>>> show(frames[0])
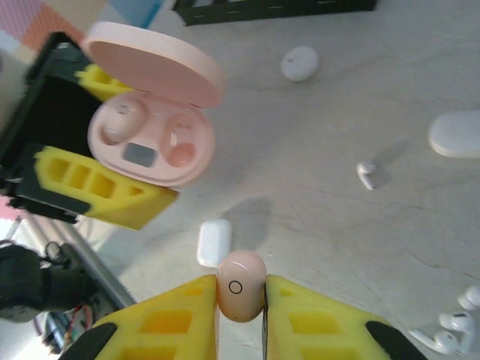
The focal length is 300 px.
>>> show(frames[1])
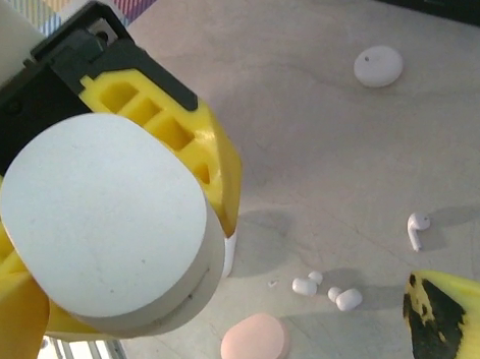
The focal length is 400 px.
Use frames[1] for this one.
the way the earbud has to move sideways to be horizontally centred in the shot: left.
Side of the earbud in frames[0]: right.
